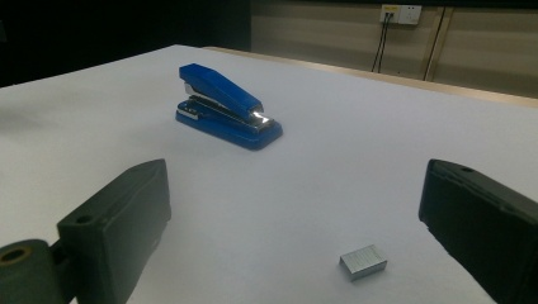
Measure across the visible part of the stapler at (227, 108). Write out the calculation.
Real span: about 5.6 cm
Edge pixels: (217, 135), (236, 86)
Span in pixels = sqrt((236 - 217)^2 + (135 - 86)^2) = 53 px
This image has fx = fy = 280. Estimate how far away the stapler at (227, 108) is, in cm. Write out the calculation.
Distance from the camera = focal length * real span / span in pixels = 280 * 5.6 / 53 = 29.6 cm
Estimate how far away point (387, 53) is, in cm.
139.4
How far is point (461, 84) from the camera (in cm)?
129.4
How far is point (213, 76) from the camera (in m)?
0.301
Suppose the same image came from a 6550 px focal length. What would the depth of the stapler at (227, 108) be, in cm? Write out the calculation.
Distance from the camera = focal length * real span / span in pixels = 6550 * 5.6 / 53 = 692.1 cm
